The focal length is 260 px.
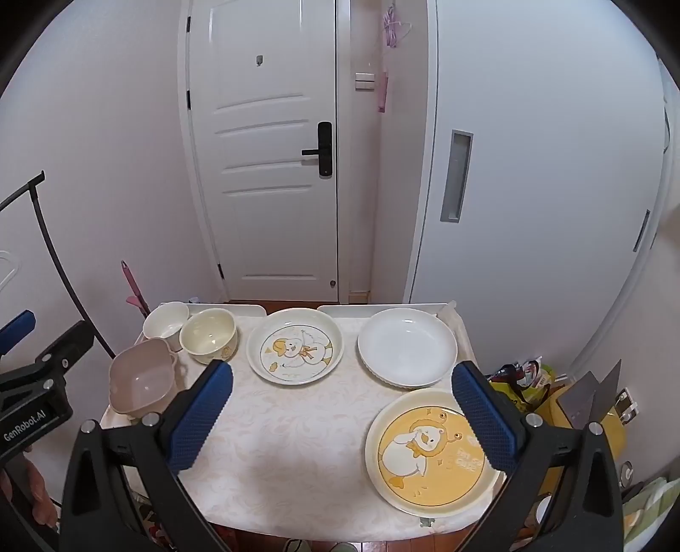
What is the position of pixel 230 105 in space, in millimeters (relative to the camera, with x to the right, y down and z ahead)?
(-507, -838, 915)

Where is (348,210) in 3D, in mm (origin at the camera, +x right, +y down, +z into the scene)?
(44, -379, 1269)

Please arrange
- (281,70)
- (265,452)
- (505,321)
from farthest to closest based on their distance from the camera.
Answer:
(281,70)
(505,321)
(265,452)

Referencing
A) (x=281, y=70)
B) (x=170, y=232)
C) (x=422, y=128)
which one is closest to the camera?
(x=422, y=128)

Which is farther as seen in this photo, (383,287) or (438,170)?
(383,287)

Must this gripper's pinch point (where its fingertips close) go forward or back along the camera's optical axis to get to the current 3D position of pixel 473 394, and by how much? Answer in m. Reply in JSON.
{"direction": "back", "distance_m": 0.050}

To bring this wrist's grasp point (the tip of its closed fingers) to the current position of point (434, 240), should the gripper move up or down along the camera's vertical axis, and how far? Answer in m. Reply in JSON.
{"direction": "up", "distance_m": 0.131}

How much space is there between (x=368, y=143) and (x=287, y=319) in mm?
970

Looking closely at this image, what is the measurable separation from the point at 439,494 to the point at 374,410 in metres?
0.162

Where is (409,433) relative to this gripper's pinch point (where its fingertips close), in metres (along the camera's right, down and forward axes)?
(0.095, 0.165, 0.177)

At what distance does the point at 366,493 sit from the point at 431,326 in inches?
12.21

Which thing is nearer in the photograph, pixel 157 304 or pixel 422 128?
pixel 422 128

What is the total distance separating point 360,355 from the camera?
402mm

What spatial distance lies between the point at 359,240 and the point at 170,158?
1.090 metres

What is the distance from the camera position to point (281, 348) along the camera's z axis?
43.3 centimetres

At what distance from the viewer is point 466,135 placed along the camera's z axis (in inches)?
14.14

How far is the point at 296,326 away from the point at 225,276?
1207mm

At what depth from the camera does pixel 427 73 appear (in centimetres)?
30.4

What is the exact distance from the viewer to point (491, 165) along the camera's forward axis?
391mm

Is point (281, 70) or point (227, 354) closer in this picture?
point (227, 354)

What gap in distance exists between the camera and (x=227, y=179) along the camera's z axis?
3.732 ft

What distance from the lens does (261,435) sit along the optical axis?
12.32 inches

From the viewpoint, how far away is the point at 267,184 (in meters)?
1.168

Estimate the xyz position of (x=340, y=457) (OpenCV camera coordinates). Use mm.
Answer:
(0, 230, 297)

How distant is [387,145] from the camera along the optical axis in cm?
77.2

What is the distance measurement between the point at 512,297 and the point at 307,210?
1.002 m

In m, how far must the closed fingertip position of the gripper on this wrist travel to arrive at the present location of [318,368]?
0.296
